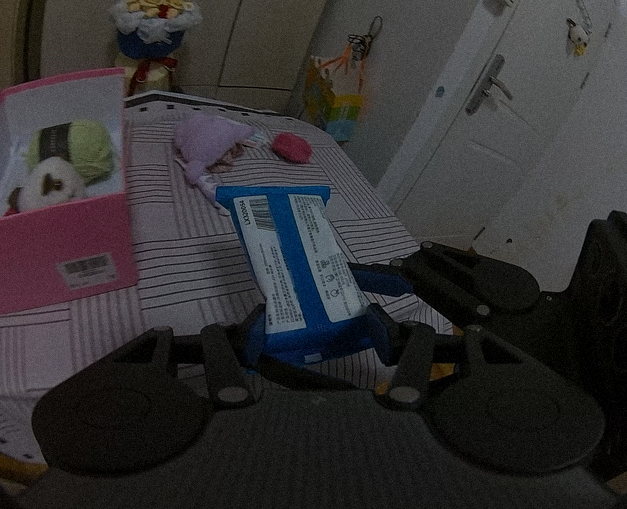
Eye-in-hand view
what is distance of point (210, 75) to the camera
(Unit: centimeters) 92.7 cm
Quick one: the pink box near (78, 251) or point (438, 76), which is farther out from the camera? point (438, 76)
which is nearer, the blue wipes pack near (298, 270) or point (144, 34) the blue wipes pack near (298, 270)
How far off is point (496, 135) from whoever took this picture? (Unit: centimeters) 88.2 cm
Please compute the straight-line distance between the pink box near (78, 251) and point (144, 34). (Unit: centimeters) 66.1 cm
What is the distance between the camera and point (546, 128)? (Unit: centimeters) 96.3 cm
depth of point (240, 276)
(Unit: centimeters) 28.6 cm
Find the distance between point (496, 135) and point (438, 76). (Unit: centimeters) 43.1 cm
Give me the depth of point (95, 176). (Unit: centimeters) 27.1 cm
